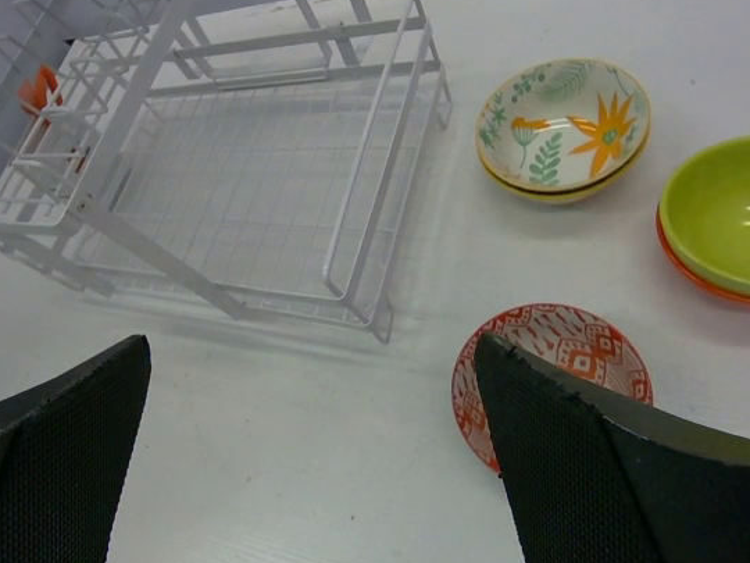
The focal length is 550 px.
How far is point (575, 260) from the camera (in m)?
0.42
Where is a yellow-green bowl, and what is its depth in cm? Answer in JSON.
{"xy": [713, 209], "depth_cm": 36.4}
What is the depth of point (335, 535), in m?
0.41
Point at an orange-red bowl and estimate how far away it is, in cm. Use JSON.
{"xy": [685, 264], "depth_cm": 33.6}
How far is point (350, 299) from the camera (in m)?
0.38
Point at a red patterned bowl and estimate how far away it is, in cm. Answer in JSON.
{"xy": [577, 344], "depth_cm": 37.2}
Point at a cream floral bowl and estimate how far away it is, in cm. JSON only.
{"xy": [564, 125], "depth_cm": 45.1}
